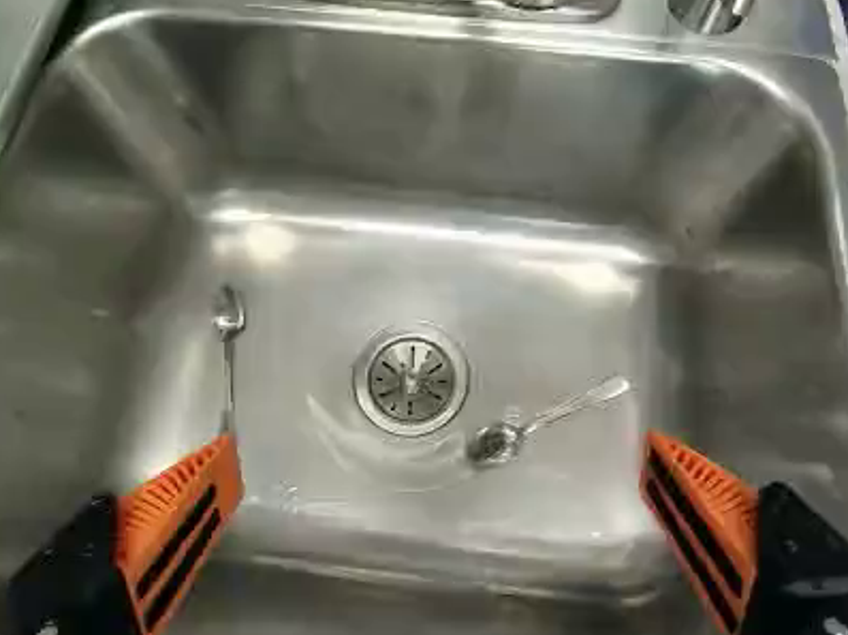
Width across the drain at (x=409, y=370), please. Roughly is fine. Tell me briefly. Probably around 0.11 m.
Estimate depth: the drain at (x=409, y=370). Roughly is fine. Tell me briefly. Roughly 0.50 m from the viewpoint.
